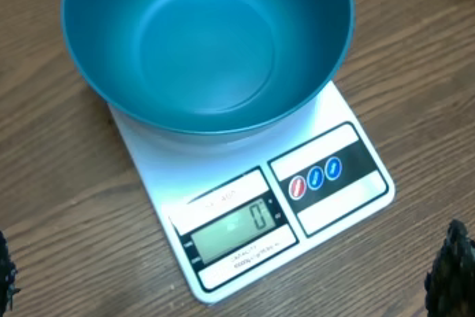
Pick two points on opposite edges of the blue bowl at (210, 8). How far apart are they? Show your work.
Actual size ≈ 16.5 cm
Opposite edges: (62, 11), (352, 11)
Apparent size = 352 - 62 = 290 px
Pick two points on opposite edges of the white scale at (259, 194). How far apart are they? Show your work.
Actual size ≈ 15.0 cm
Opposite edges: (156, 209), (354, 116)
Apparent size = √((354 - 156)² + (209 - 116)²) = 219 px
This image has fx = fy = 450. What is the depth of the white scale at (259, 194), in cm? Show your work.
Distance = focal length · actual size / apparent size = 450 · 15.0 / 219 = 30.8 cm
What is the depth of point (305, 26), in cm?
30.0
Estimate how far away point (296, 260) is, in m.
0.29
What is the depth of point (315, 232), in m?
0.29
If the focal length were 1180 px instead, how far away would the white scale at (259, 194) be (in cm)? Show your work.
Distance = focal length · actual size / apparent size = 1180 · 15.0 / 219 = 80.8 cm
